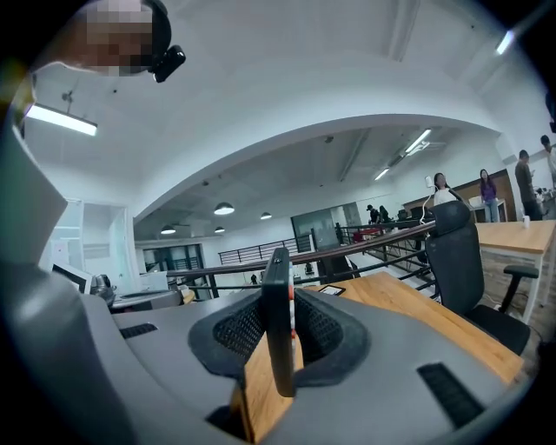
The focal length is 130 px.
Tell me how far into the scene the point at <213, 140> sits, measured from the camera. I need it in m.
Approximately 1.50 m
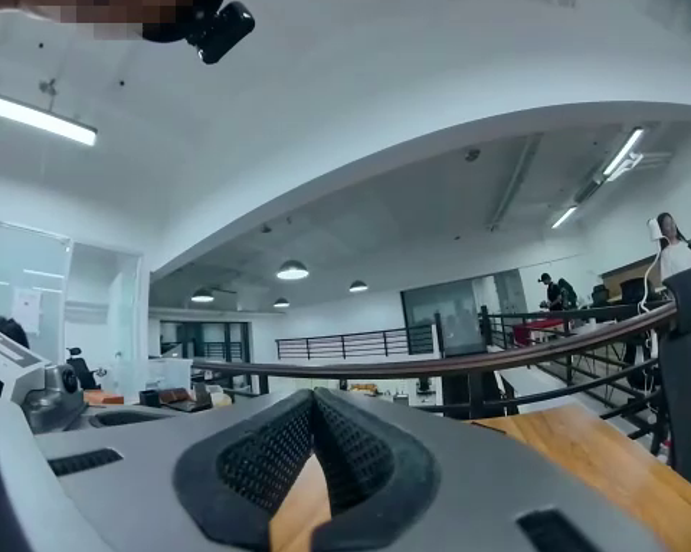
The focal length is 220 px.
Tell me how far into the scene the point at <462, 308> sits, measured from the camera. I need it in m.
Approximately 6.87 m
